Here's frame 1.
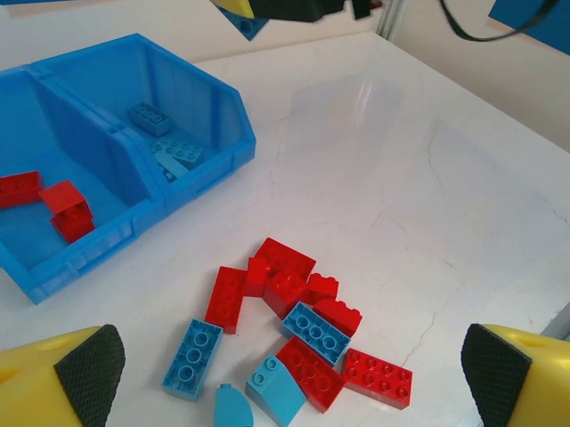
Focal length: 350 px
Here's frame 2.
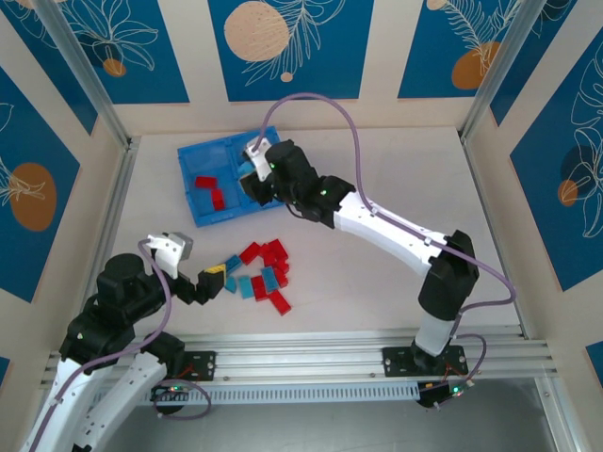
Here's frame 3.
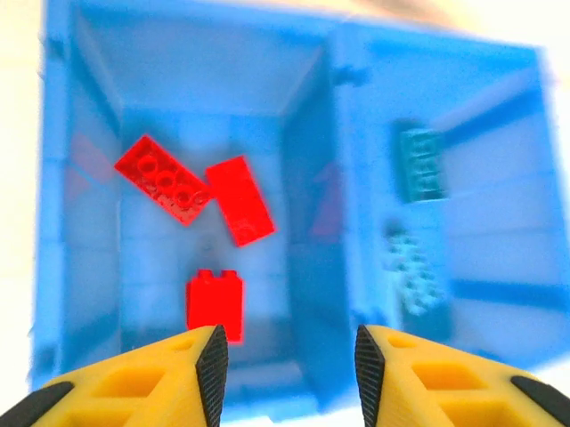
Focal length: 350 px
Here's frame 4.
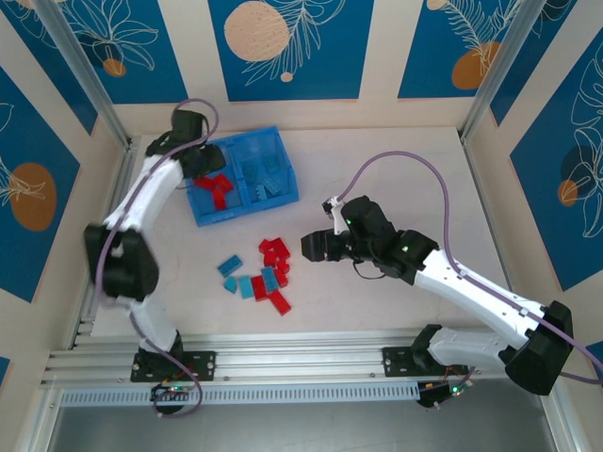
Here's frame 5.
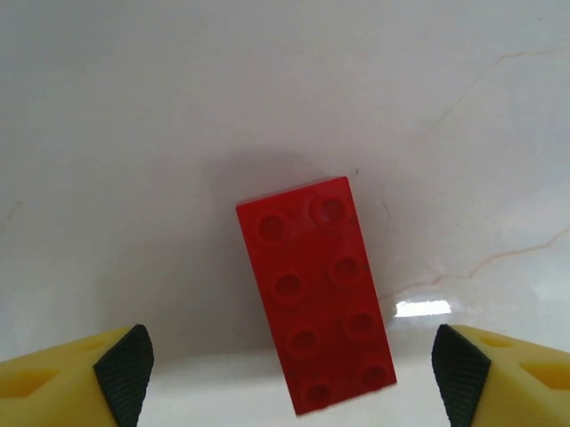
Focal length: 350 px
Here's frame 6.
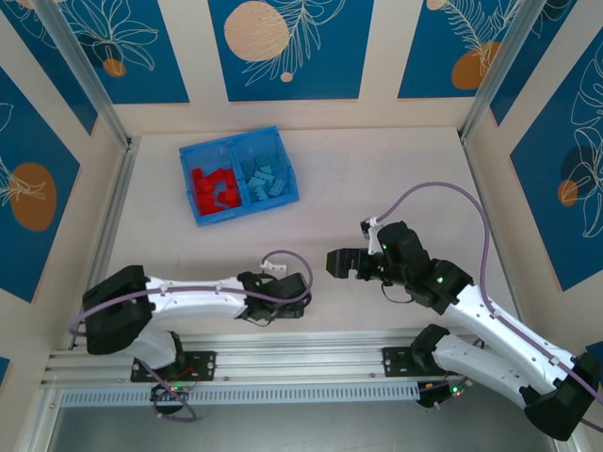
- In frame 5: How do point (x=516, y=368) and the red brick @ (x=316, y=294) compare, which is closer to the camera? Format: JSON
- {"value": "point (x=516, y=368)"}
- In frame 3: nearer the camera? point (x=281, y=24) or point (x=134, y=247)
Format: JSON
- {"value": "point (x=281, y=24)"}
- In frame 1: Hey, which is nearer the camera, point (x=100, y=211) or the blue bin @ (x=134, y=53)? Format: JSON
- {"value": "point (x=100, y=211)"}
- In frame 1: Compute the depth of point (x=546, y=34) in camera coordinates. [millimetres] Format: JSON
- {"value_mm": 669}
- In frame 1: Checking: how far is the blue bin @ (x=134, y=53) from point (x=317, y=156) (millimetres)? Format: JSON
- {"value_mm": 308}
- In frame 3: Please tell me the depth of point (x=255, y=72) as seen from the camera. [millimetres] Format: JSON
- {"value_mm": 228}
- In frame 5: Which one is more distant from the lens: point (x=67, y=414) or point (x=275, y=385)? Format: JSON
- {"value": "point (x=275, y=385)"}
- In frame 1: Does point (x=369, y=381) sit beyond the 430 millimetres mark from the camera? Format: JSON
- {"value": false}
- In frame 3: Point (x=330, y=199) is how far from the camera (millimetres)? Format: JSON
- {"value_mm": 202}
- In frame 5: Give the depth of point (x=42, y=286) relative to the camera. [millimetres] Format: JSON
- {"value_mm": 107}
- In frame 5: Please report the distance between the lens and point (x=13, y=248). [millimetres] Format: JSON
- {"value_mm": 105}
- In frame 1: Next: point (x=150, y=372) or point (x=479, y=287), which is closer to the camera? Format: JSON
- {"value": "point (x=150, y=372)"}
